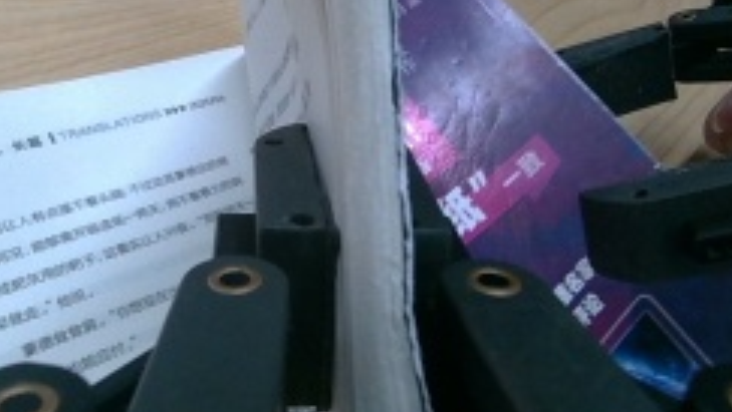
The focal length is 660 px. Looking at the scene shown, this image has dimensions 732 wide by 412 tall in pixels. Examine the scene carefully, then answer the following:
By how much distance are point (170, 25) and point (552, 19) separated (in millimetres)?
161

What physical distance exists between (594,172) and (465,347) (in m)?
0.12

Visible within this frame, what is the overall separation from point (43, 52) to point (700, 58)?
19.2 centimetres

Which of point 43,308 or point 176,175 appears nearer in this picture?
point 43,308

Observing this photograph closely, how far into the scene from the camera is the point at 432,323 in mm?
80

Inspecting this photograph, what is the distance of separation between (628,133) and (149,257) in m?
0.13

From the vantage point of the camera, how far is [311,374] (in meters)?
0.08

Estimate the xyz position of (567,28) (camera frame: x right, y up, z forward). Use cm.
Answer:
(8.1, 7.3, 27.7)

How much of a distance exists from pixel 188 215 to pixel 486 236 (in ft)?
0.25

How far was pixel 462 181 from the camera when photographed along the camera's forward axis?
0.592 feet

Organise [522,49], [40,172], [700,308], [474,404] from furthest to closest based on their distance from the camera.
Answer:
[522,49]
[700,308]
[40,172]
[474,404]

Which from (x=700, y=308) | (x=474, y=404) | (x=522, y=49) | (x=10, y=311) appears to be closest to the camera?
(x=474, y=404)

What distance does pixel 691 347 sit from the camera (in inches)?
6.65

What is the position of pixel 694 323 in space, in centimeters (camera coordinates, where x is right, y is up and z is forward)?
(7.9, -2.8, 17.0)

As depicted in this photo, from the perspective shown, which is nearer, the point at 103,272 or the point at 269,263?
the point at 269,263

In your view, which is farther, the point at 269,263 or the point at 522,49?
the point at 522,49

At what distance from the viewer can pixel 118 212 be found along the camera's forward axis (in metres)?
0.15

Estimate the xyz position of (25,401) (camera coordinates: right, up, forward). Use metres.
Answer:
(-0.031, -0.018, 0.057)

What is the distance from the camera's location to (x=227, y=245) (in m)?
0.09

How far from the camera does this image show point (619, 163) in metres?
0.18

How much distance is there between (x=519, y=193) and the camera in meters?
0.18

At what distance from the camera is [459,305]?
73mm

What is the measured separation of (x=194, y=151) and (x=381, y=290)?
0.344ft
